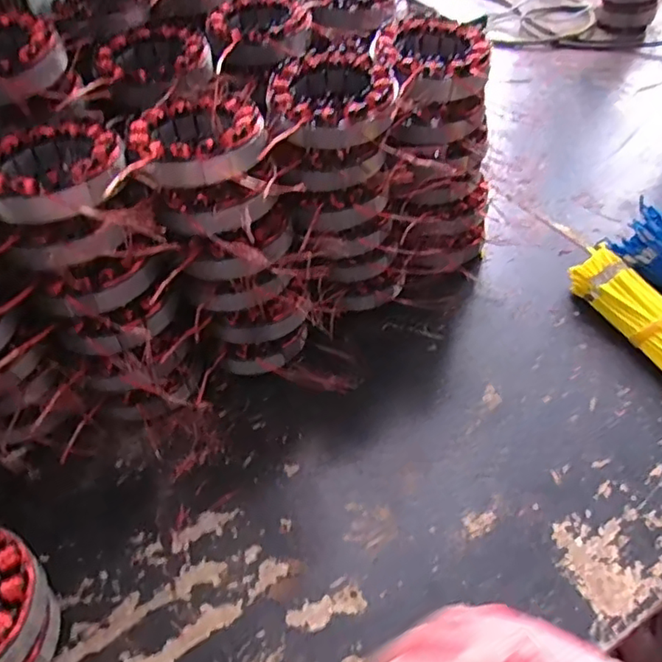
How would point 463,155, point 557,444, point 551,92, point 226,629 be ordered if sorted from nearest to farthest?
point 226,629 < point 557,444 < point 463,155 < point 551,92

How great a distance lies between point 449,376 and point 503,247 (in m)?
0.163

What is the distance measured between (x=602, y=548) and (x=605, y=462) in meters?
0.062

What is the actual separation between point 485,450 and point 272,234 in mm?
212

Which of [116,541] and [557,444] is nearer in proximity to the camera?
[116,541]

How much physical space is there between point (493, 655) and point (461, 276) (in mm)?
337

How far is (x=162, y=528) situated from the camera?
37.5 centimetres

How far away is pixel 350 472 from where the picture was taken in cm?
40.1

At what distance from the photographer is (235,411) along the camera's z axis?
439mm

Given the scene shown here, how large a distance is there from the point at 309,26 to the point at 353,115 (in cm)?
15.6

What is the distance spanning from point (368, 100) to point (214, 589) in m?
0.319

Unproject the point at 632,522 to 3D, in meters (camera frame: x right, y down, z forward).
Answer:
(0.191, 0.121, 0.365)

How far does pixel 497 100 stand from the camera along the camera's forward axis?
0.749 metres

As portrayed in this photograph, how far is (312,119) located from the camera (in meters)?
0.370

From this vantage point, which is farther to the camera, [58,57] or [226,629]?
[58,57]

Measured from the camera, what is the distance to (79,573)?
354 millimetres

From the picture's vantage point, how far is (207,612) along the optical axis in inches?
13.26

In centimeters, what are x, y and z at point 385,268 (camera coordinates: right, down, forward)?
(4.6, -5.2, 47.9)

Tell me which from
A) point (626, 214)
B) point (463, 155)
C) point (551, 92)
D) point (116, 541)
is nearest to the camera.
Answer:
point (116, 541)

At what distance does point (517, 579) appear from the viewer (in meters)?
0.343

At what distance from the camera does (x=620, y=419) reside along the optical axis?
42.0 centimetres

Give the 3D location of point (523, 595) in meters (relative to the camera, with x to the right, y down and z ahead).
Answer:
(0.113, 0.155, 0.337)

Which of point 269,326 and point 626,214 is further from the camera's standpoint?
point 626,214
